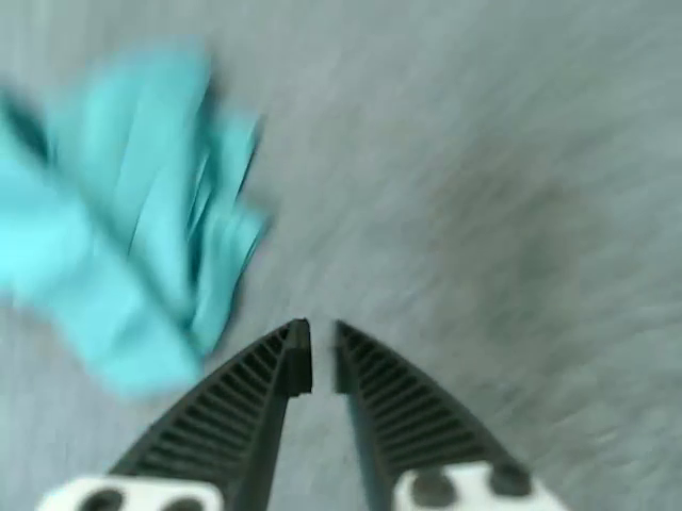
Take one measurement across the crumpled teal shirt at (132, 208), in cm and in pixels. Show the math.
True size ≈ 19.9 cm
Endpoints: (132, 54), (132, 393)
Size in pixels = 393 - 54 = 339 px
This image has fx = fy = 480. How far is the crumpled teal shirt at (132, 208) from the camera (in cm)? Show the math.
Distance = focal length · true size / size in pixels = 480 · 19.9 / 339 = 28.2 cm
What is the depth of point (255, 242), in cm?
28.0
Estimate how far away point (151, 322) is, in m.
0.276
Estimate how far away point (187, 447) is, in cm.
8.5
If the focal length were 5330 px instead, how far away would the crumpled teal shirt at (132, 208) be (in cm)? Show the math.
Distance = focal length · true size / size in pixels = 5330 · 19.9 / 339 = 312.9 cm
